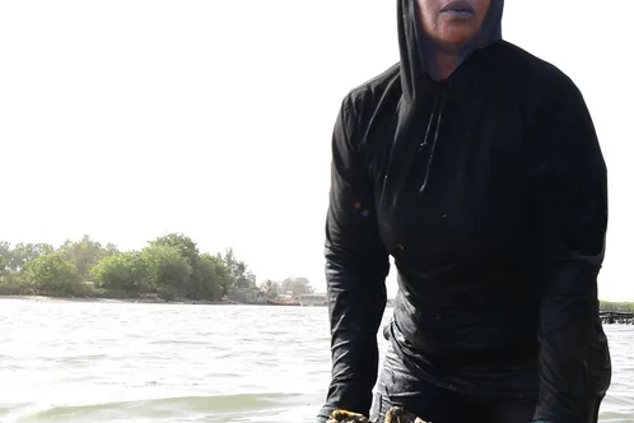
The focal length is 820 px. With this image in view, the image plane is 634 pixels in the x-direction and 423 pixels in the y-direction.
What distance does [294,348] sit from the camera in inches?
747

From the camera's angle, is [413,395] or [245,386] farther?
[245,386]

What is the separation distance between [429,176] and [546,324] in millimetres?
676

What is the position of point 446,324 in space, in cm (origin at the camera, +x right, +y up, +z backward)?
(49, -43, -308)

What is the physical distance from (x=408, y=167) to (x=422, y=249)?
0.31 metres

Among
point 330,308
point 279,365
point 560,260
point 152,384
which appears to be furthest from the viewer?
point 279,365

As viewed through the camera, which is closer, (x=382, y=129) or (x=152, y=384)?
(x=382, y=129)

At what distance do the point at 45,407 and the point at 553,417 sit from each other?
5700 millimetres

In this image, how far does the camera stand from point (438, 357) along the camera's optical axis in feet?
10.4

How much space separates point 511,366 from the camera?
3047 mm

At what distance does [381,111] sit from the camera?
3.19m

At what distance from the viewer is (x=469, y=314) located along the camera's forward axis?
9.97 feet

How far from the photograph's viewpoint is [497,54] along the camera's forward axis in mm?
3020

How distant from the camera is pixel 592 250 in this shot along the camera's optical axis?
2.77m

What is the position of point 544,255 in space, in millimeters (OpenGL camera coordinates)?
(822, -156, -2895)

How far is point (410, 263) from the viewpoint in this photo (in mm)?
3068

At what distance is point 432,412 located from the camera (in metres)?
3.15

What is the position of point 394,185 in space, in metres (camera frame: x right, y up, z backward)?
(0.29, 0.10, -3.06)

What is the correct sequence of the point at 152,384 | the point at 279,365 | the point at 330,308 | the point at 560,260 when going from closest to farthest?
the point at 560,260 < the point at 330,308 < the point at 152,384 < the point at 279,365

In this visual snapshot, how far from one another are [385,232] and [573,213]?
2.37 ft

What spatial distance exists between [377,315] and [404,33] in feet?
3.58

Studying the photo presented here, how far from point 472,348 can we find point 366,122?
0.96m
